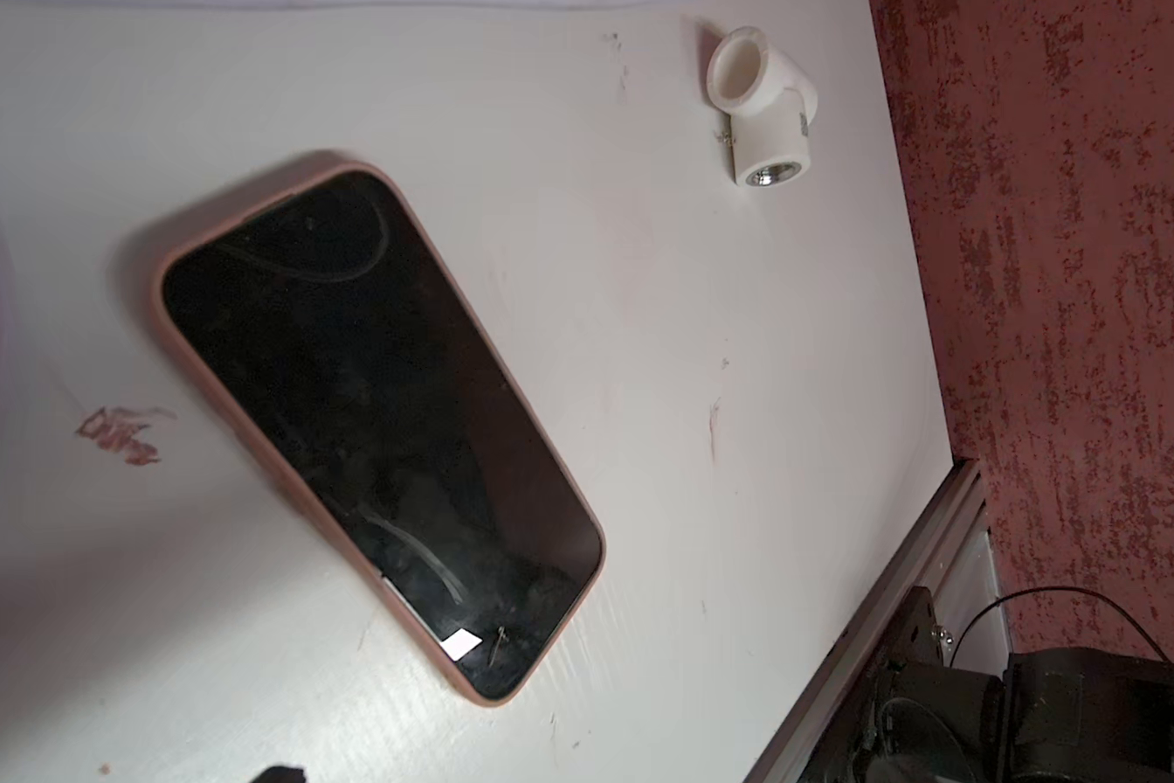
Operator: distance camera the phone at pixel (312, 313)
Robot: approximately 156 mm
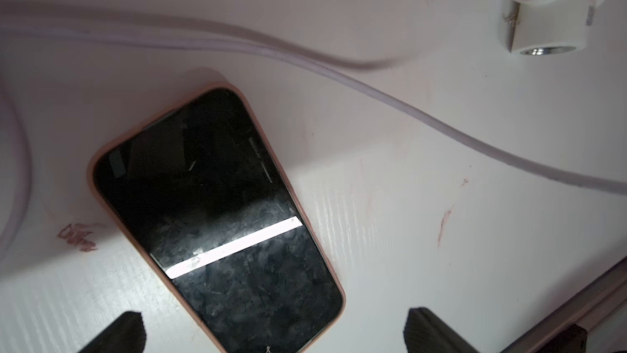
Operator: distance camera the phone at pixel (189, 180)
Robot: approximately 126 mm
